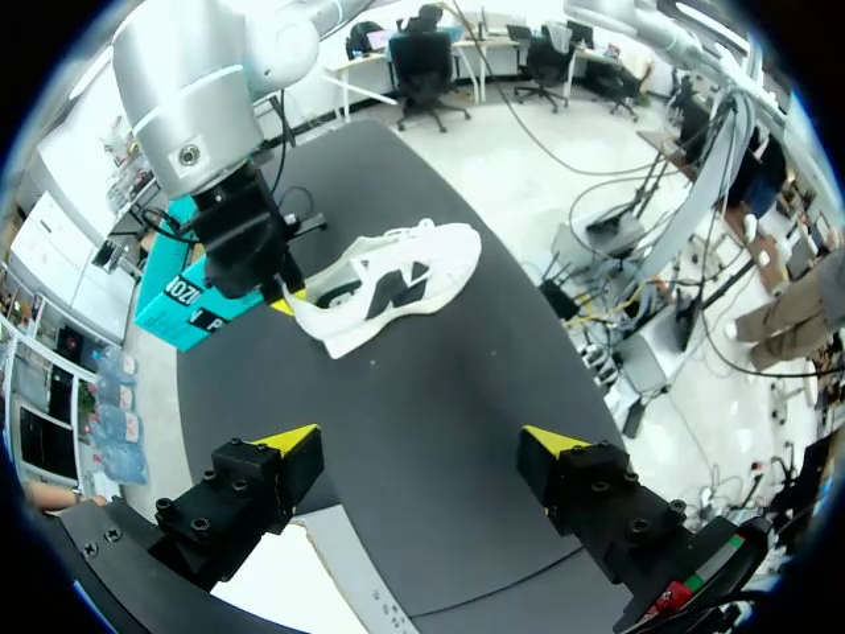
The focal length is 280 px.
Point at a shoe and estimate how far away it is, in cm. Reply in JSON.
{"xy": [409, 271], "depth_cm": 34.3}
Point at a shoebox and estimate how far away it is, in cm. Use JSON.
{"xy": [189, 307], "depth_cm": 36.7}
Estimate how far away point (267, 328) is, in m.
0.438
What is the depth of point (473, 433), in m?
0.333
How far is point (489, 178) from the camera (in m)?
1.633
